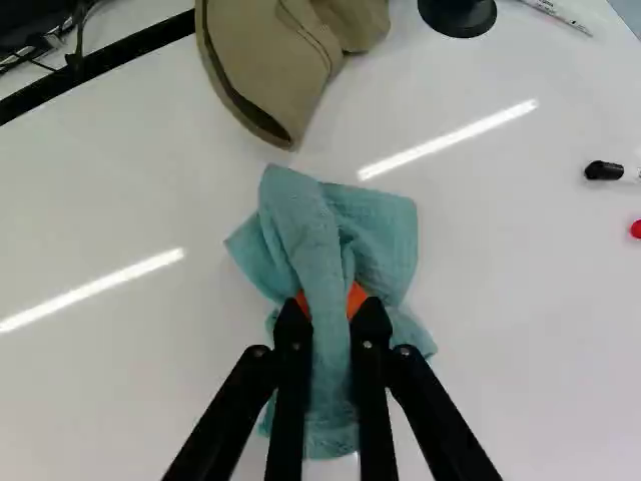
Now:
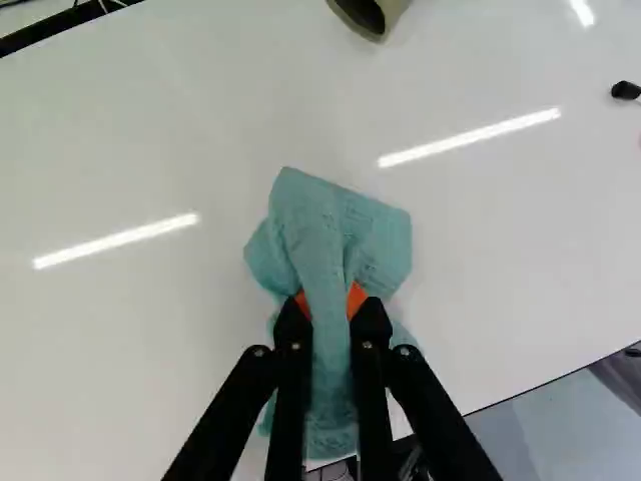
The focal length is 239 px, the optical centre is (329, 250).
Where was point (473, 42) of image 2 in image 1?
[404, 133]
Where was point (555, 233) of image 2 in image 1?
[528, 380]
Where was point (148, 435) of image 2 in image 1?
out of view
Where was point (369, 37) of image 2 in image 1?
[275, 143]
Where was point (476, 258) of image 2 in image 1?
hidden
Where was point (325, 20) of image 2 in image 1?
[220, 126]
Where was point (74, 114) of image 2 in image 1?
out of view
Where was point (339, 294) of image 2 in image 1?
moved
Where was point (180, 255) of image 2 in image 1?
[67, 458]
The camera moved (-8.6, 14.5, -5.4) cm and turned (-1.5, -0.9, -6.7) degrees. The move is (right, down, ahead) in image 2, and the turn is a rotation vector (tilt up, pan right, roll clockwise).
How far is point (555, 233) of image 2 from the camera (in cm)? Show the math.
In image 1: (528, 380)
Lens distortion: small
With the camera's turn undone = (528, 380) rotated by (1.5, 0.9, 6.7) degrees = (515, 396)
Shift in y = 396 - 233 = 163 px
Pixels from centre = 396 - 250 = 146 px
Depth = (focal length * move down - pixels from centre * move ahead) / shift = (239 * 14.5 - 146 * (-5.4)) / 163 = (3465.5 - (-788.4)) / 163 = 4253.9 / 163 = 26.1 cm
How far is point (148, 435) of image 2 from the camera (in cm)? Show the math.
In image 1: out of view, so can't triangulate
Estimated depth ~ 23.3 cm
